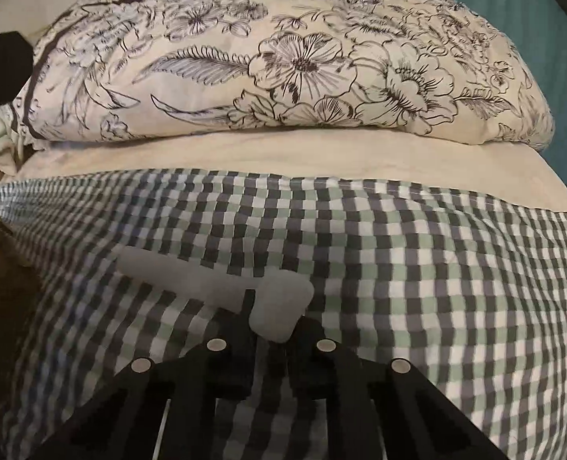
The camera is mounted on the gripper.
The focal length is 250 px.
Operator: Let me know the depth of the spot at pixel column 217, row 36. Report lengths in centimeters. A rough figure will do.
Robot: Roughly 20 cm.
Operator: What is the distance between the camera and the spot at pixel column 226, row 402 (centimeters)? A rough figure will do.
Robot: 10 cm or so.
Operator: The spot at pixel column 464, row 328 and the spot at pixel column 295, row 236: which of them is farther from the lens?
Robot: I'd go with the spot at pixel column 295, row 236.
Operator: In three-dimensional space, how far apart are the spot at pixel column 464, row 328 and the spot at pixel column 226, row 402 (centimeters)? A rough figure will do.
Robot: 13 cm
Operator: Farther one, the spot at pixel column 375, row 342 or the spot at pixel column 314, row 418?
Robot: It's the spot at pixel column 375, row 342.
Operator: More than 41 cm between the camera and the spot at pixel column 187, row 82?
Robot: No.
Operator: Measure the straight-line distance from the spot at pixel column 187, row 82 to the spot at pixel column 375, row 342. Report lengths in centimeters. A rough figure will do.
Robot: approx 28 cm
